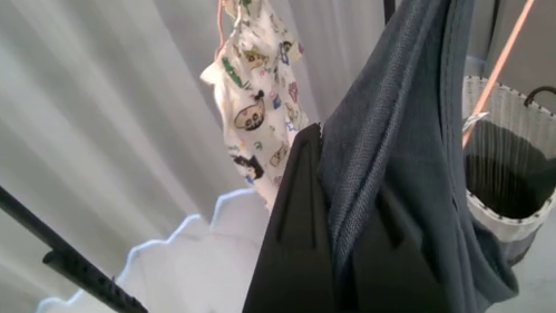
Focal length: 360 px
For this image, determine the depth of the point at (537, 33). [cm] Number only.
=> 134.1
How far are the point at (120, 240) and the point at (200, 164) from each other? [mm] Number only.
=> 423
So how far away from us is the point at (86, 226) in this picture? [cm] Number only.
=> 129.6
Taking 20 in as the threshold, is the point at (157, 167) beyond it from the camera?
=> Yes.
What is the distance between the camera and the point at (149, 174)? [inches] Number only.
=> 51.8
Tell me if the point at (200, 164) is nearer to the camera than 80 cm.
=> No.
